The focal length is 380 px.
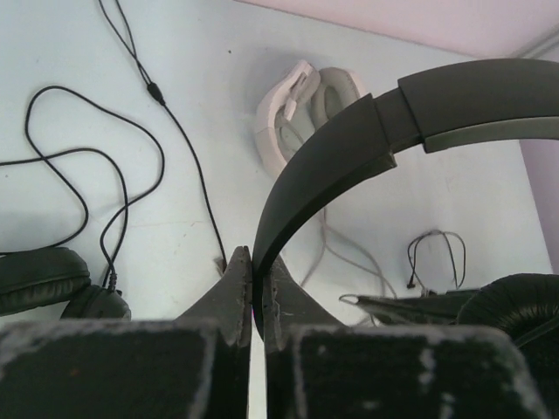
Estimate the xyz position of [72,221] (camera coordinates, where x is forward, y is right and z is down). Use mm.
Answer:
(451, -255, 15)

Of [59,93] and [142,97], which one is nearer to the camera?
[59,93]

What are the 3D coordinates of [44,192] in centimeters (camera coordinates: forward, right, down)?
(44.7, -28.8, -2.1)

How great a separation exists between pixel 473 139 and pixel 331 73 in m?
0.53

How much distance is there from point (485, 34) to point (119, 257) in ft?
2.77

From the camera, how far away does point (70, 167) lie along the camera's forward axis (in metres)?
0.47

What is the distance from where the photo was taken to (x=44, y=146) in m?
0.46

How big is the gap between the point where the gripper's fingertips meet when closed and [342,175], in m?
0.07

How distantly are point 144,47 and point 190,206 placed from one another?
0.25 meters

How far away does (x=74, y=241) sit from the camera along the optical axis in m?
0.45

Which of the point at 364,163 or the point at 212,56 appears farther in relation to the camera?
the point at 212,56

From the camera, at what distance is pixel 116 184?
19.03 inches

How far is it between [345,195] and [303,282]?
16.7cm

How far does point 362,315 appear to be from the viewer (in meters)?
0.58

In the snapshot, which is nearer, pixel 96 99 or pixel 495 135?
pixel 495 135

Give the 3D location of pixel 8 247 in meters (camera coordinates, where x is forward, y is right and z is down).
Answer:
(0.417, -0.312, 0.044)

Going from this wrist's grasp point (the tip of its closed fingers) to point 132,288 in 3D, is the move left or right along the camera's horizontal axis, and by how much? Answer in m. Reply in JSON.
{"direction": "left", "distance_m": 0.175}

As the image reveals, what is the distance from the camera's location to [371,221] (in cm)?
63.5

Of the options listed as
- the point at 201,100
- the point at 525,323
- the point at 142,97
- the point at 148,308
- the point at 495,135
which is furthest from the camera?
the point at 201,100

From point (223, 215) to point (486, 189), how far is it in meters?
0.56

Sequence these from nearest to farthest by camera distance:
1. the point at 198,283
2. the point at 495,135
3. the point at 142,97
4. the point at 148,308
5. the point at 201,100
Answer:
1. the point at 495,135
2. the point at 148,308
3. the point at 198,283
4. the point at 142,97
5. the point at 201,100

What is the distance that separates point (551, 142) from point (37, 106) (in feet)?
3.20

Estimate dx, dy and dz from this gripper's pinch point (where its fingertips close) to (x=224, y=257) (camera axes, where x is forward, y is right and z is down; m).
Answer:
(0.363, -0.067, 0.048)

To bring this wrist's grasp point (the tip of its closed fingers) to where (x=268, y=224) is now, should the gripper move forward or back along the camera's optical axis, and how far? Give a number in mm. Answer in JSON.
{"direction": "back", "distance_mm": 45}

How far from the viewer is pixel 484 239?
733 millimetres

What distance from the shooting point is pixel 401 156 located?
70.2 centimetres

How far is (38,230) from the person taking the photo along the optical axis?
0.43 metres
